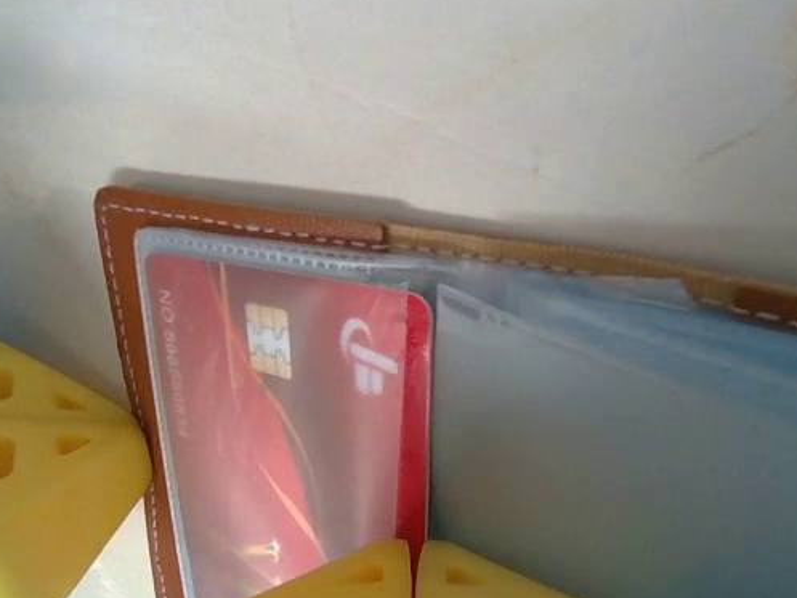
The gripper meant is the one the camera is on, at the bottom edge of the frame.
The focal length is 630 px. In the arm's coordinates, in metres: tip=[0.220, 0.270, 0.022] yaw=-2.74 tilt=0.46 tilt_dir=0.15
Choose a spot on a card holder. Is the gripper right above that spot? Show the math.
Card holder: pixel (116, 284)
Going straight down, the gripper lands at: (439, 541)
Offset right in the picture ≈ -0.063 m
Offset up in the picture ≈ 0.036 m
Picture right, in the arm's axes = (cos(yaw), sin(yaw)) = (cos(-2.74), sin(-2.74)) = (-0.920, -0.391)
Picture up, in the arm's axes = (-sin(yaw), cos(yaw)) = (0.391, -0.920)
Move = offset right × picture right + offset up × picture up = -0.063 × (-0.920, -0.391) + 0.036 × (0.391, -0.920) = (0.072, -0.008) m
New position = tip + move = (0.220, 0.270) + (0.072, -0.008) = (0.292, 0.262) m
Length of the move = √(0.072² + (-0.008)²) = 0.072 m
Lined up (within 0.02 m)? 0.072 ≥ 0.02, so no
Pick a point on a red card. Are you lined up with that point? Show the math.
Red card: pixel (283, 427)
Going straight down, the gripper lands at: (439, 541)
Offset right in the picture ≈ -0.027 m
Offset up in the picture ≈ 0.016 m
Picture right, in the arm's axes = (cos(yaw), sin(yaw)) = (cos(-2.74), sin(-2.74)) = (-0.920, -0.391)
Picture up, in the arm's axes = (-sin(yaw), cos(yaw)) = (0.391, -0.920)
Move = offset right × picture right + offset up × picture up = -0.027 × (-0.920, -0.391) + 0.016 × (0.391, -0.920) = (0.031, -0.004) m
New position = tip + move = (0.220, 0.270) + (0.031, -0.004) = (0.251, 0.266) m
Length of the move = √(0.031² + (-0.004)²) = 0.031 m
Lined up (within 0.02 m)? 0.031 ≥ 0.02, so no
